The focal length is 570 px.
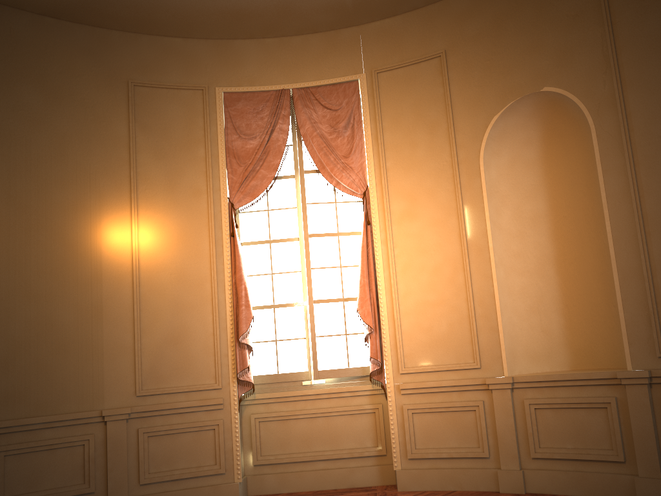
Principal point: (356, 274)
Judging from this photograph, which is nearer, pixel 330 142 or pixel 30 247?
pixel 30 247

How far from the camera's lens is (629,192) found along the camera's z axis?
4.08 m

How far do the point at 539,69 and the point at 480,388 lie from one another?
2.63 meters

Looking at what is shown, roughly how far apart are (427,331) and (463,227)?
94 centimetres

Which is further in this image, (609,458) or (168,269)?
(168,269)

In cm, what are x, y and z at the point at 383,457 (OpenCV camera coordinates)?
(23, 164, 514)

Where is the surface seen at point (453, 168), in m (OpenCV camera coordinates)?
(0.84, -0.92, 4.98)

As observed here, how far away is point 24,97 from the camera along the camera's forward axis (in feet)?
15.5

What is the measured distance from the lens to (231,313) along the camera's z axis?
16.7 ft

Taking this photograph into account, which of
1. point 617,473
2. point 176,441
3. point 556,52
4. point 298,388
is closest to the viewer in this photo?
point 617,473

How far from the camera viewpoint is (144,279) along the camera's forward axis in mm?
4958

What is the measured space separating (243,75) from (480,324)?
3.22m

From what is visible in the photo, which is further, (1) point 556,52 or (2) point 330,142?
(2) point 330,142

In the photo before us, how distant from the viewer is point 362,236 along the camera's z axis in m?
5.12

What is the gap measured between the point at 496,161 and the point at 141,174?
3143 millimetres

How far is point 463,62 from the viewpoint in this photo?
5025 mm

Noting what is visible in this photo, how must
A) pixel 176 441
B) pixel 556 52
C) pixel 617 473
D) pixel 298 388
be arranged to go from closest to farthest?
pixel 617 473
pixel 556 52
pixel 176 441
pixel 298 388

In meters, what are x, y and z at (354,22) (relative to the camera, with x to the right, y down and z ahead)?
(-0.02, -2.38, 5.41)

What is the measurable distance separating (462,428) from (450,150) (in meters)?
2.38

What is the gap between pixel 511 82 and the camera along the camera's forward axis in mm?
4769

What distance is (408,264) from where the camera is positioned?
5.04 metres

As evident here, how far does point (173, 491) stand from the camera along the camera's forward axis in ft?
15.6

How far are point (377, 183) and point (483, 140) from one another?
1.00 meters
